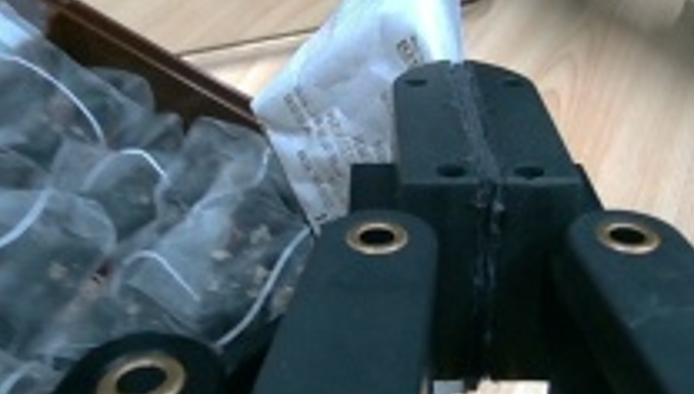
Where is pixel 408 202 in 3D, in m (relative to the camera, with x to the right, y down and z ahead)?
(0.008, 0.001, 0.089)

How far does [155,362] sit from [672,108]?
372mm

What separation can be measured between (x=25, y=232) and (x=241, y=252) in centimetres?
5.3

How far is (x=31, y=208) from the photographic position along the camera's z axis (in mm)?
189

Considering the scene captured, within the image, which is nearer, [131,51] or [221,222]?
[221,222]

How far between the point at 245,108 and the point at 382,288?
0.161 metres

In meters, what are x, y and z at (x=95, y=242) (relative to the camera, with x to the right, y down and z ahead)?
(-0.064, 0.011, 0.192)

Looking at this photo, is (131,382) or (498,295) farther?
(498,295)

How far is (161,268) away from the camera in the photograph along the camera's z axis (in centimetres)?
19.0

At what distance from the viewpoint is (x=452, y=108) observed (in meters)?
0.111

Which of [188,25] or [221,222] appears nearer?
[221,222]

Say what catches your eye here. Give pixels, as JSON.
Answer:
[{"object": "white sachet", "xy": [358, 88]}]

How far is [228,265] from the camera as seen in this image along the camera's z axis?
19.8 cm

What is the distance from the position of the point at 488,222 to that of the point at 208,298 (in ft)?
0.389

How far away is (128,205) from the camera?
20.5 cm

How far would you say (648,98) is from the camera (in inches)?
14.91

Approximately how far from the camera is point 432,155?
0.309 feet

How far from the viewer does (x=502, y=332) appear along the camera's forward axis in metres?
0.091
